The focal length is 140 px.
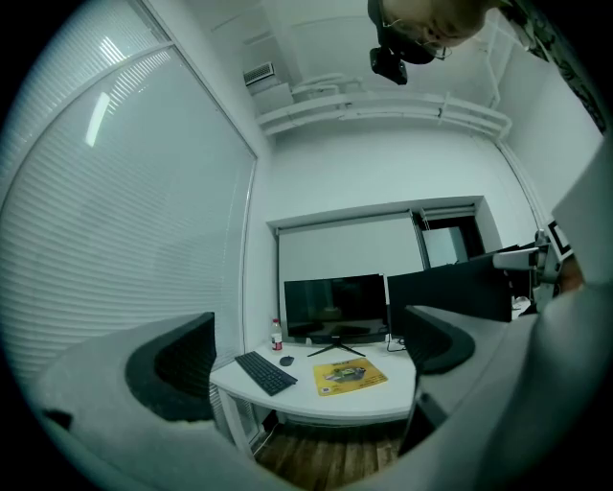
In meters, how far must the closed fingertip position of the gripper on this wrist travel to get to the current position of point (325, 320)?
0.804

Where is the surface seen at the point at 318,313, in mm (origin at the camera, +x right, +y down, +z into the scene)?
(55, 412, 821)

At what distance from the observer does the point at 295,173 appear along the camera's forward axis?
4.611 ft

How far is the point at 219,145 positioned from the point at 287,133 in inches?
50.18

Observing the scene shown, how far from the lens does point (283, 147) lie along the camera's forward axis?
63.01 inches

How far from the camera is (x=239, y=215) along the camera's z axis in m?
0.983

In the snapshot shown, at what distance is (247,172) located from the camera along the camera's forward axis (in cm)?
110.5

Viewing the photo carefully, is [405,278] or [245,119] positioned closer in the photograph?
[405,278]

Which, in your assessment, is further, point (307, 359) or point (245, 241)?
point (245, 241)

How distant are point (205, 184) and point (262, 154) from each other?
885 mm

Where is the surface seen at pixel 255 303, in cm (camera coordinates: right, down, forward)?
(-39.2, 42.8, 97.4)

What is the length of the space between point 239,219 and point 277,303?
2.676 ft

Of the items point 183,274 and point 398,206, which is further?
point 398,206

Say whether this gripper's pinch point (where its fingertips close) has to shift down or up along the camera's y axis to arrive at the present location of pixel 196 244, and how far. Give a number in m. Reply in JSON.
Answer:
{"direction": "up", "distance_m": 0.057}

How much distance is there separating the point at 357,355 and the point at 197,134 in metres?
1.564

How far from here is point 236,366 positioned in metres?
0.567

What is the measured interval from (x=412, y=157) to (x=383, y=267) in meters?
1.130

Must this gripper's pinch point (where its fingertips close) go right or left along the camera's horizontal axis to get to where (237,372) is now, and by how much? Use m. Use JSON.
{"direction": "left", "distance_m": 0.355}

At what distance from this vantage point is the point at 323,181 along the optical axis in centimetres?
128.5

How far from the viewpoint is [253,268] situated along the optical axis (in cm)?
102.9

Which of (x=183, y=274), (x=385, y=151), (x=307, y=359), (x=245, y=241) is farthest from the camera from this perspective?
(x=385, y=151)

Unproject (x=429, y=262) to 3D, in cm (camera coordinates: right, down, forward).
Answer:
(110.0, 16.1, 109.6)

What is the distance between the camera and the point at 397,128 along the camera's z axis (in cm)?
128.5

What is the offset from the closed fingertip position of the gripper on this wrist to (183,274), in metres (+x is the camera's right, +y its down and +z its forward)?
(-0.574, 0.082, 0.415)

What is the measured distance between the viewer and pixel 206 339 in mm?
80

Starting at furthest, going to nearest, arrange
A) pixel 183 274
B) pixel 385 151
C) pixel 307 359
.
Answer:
pixel 385 151, pixel 307 359, pixel 183 274

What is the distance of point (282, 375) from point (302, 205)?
1194 millimetres
